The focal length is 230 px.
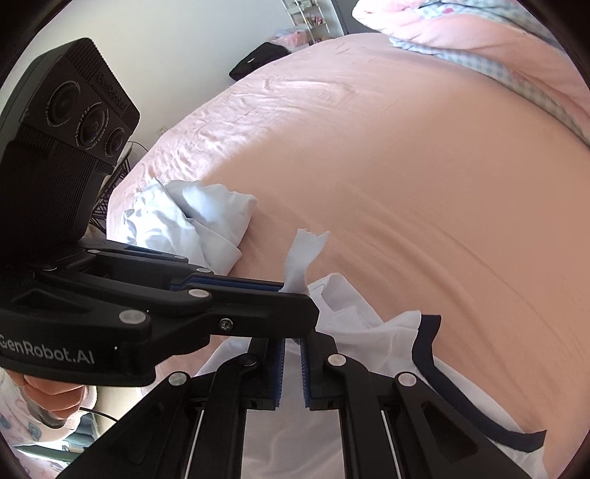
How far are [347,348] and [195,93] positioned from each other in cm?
215.9

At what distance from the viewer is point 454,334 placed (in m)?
0.131

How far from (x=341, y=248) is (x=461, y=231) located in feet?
0.380

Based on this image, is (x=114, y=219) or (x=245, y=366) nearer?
(x=245, y=366)

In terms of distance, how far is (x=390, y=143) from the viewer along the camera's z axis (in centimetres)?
24.8

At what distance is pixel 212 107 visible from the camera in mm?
585

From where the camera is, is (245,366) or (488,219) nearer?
(245,366)

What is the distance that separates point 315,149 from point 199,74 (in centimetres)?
194.1

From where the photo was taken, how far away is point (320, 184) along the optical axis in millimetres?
249

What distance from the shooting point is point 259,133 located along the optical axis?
14.56 inches

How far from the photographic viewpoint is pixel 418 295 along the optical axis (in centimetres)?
15.6

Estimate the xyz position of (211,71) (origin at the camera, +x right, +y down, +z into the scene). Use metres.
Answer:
(-0.708, -1.590, 1.386)

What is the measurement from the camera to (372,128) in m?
0.276

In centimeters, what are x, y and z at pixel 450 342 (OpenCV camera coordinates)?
(11.5, 6.3, 12.9)

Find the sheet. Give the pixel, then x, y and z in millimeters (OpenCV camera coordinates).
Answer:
(405, 147), at (140, -136, 237)

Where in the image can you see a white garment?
(353, 324)

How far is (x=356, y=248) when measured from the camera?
19.5cm

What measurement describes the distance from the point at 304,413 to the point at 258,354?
97 mm
